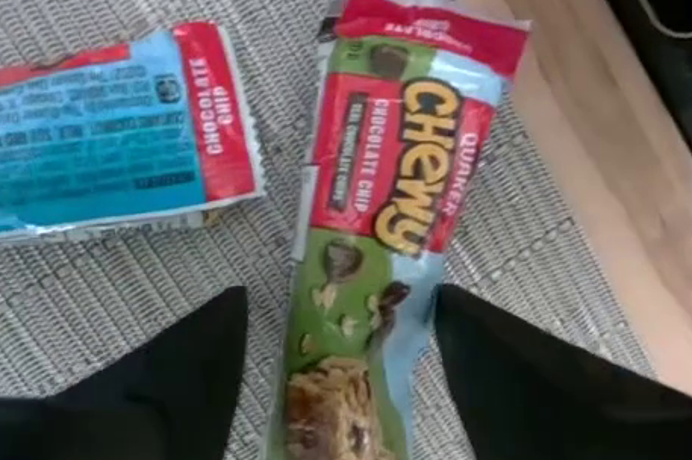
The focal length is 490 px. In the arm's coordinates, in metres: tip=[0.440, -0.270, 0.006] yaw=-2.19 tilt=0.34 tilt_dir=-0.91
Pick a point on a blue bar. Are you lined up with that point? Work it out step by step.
Blue bar: at (11, 135)
Spot straight below the gripper: (345, 309)
Offset right in the picture ≈ -0.068 m
Offset up in the picture ≈ 0.037 m
Picture right, in the arm's axes = (cos(yaw), sin(yaw)) = (cos(-2.19), sin(-2.19)) = (-0.580, -0.814)
Picture up, in the arm's axes = (-sin(yaw), cos(yaw)) = (0.814, -0.580)
Move = offset right × picture right + offset up × picture up = -0.068 × (-0.580, -0.814) + 0.037 × (0.814, -0.580) = (0.070, 0.034) m
Target = tip + move = (0.440, -0.270) + (0.070, 0.034) = (0.510, -0.236) m
Distance to move = √(0.070² + 0.034²) = 0.078 m
Lined up (within 0.02 m)? 0.078 ≥ 0.02, so no
